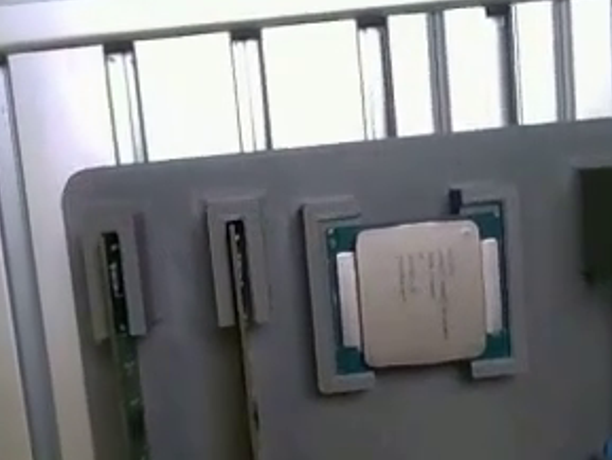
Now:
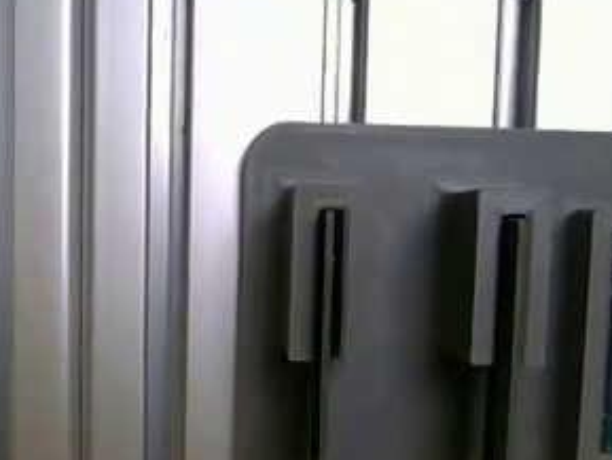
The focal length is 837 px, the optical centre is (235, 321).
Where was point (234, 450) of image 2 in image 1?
[87, 405]
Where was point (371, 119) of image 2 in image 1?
[150, 156]
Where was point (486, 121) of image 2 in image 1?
[234, 146]
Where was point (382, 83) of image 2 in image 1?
[155, 129]
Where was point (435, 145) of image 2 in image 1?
[194, 171]
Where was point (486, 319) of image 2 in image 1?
[225, 295]
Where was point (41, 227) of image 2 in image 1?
out of view
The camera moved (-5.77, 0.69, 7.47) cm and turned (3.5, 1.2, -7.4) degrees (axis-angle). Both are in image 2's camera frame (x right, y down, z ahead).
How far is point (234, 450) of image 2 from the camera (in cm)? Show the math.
In image 1: (87, 405)
Lens distortion: small
Corrected for the turn = (87, 405) rotated by (-3.5, -1.2, 7.4) degrees = (55, 436)
Shift in x = 55 - 234 = -179 px
Pixels from centre = 55 - 235 = -180 px
Depth = (focal length · move right - pixels from centre · move ahead) / shift = (837 · (-5.77) - (-180) · 7.47) / (-179) = (-4829.49 - (-1344.6)) / (-179) = -3484.89 / (-179) = 19.5 cm
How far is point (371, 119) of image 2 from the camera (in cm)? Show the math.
In image 1: (150, 156)
Lens distortion: small
Corrected for the turn = (150, 156) rotated by (-3.5, -1.2, 7.4) degrees = (152, 198)
Shift in x = 152 - 371 = -219 px
Pixels from centre = 152 - 235 = -83 px
Depth = (focal length · move right - pixels from centre · move ahead) / shift = (837 · (-5.77) - (-83) · 7.47) / (-219) = (-4829.49 - (-620.01)) / (-219) = -4209.48 / (-219) = 19.2 cm
